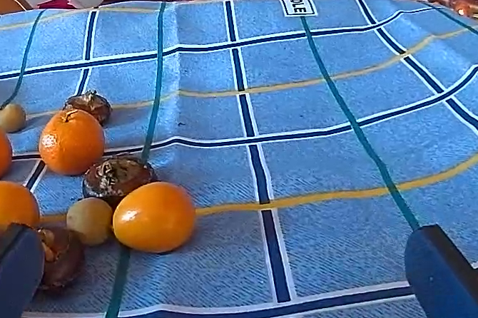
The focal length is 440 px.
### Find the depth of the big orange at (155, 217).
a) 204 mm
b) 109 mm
a)

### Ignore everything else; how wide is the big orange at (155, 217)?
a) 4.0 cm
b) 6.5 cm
a)

